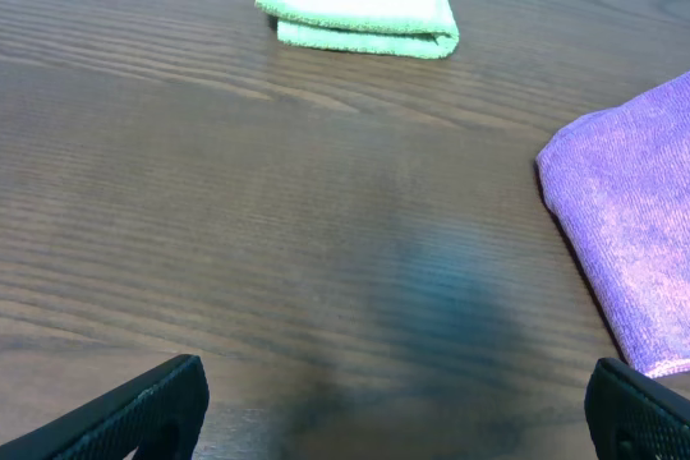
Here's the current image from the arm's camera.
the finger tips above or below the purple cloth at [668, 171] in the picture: below
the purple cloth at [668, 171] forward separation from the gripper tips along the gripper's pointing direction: 16.8 centimeters
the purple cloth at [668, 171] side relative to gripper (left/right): right
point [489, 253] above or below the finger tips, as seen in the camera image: above
